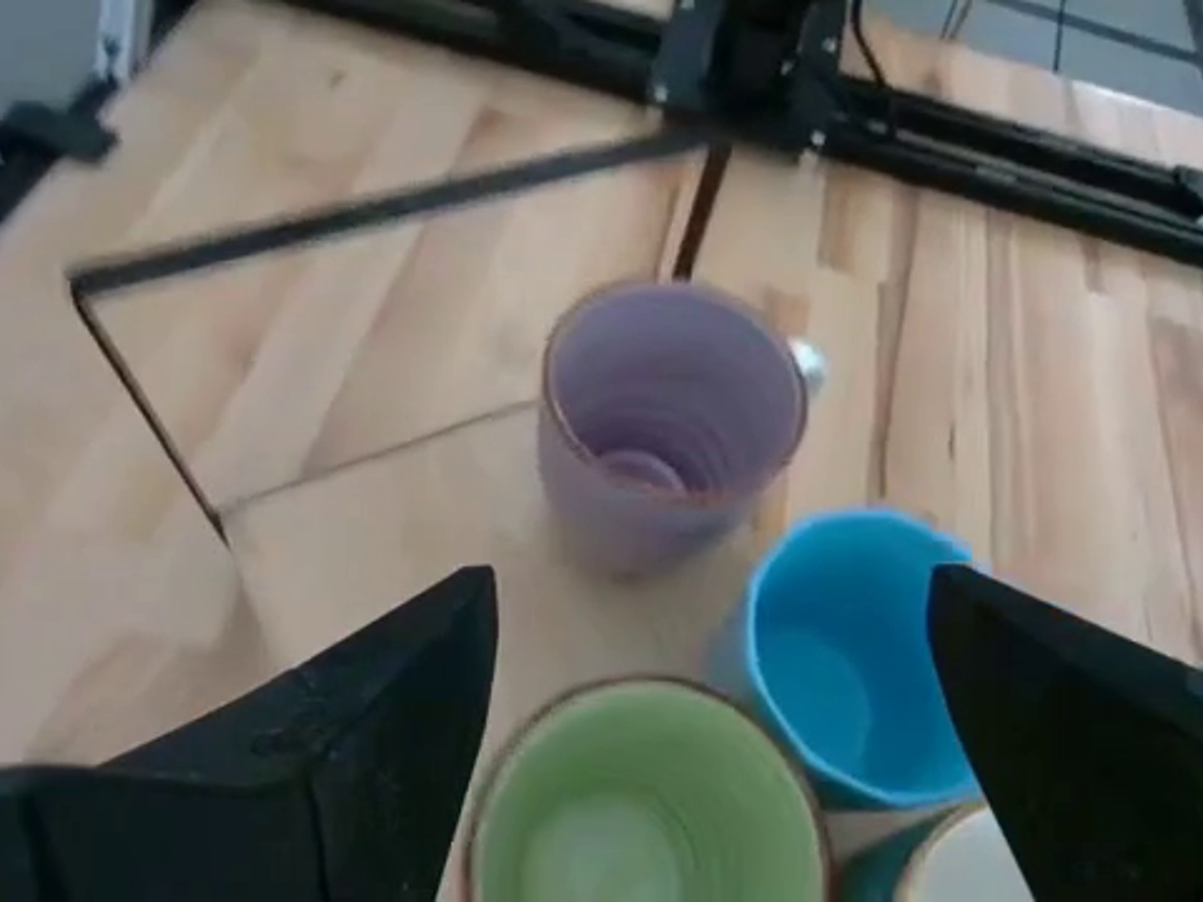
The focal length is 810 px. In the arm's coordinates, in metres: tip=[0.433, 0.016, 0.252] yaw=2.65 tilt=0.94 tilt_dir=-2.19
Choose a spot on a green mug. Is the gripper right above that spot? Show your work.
Green mug: at (642, 803)
Spot straight below the gripper: (570, 828)
Gap right in the image ≈ 0.024 m
Gap up in the image ≈ 0.007 m
Image right, in the arm's axes = (cos(yaw), sin(yaw)) = (cos(2.65), sin(2.65)) = (-0.882, 0.472)
Image up, in the arm's axes = (-sin(yaw), cos(yaw)) = (-0.472, -0.882)
Move = gap right × image right + gap up × image up = 0.024 × (-0.882, 0.472) + 0.007 × (-0.472, -0.882) = (-0.024, 0.005) m
New position = tip + move = (0.433, 0.016) + (-0.024, 0.005) = (0.409, 0.021) m
Length of the move = √((-0.024)² + 0.005²) = 0.025 m
Lined up (within 0.02 m)? 0.025 ≥ 0.02, so no
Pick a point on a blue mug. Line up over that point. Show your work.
Blue mug: at (820, 652)
Spot straight below the gripper: (570, 828)
Gap right in the image ≈ 0.097 m
Gap up in the image ≈ 0.068 m
Image right, in the arm's axes = (cos(yaw), sin(yaw)) = (cos(2.65), sin(2.65)) = (-0.882, 0.472)
Image up, in the arm's axes = (-sin(yaw), cos(yaw)) = (-0.472, -0.882)
Move = gap right × image right + gap up × image up = 0.097 × (-0.882, 0.472) + 0.068 × (-0.472, -0.882) = (-0.118, -0.014) m
New position = tip + move = (0.433, 0.016) + (-0.118, -0.014) = (0.315, 0.002) m
Length of the move = √((-0.118)² + (-0.014)²) = 0.119 m
Lined up to begin with (within 0.02 m)? 0.119 ≥ 0.02, so no
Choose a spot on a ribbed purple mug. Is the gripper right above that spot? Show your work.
Ribbed purple mug: at (677, 387)
Spot straight below the gripper: (570, 828)
Gap right in the image ≈ 0.027 m
Gap up in the image ≈ 0.151 m
Image right, in the arm's axes = (cos(yaw), sin(yaw)) = (cos(2.65), sin(2.65)) = (-0.882, 0.472)
Image up, in the arm's axes = (-sin(yaw), cos(yaw)) = (-0.472, -0.882)
Move = gap right × image right + gap up × image up = 0.027 × (-0.882, 0.472) + 0.151 × (-0.472, -0.882) = (-0.095, -0.120) m
New position = tip + move = (0.433, 0.016) + (-0.095, -0.120) = (0.338, -0.104) m
Length of the move = √((-0.095)² + (-0.120)²) = 0.153 m
Lined up (within 0.02 m)? 0.153 ≥ 0.02, so no
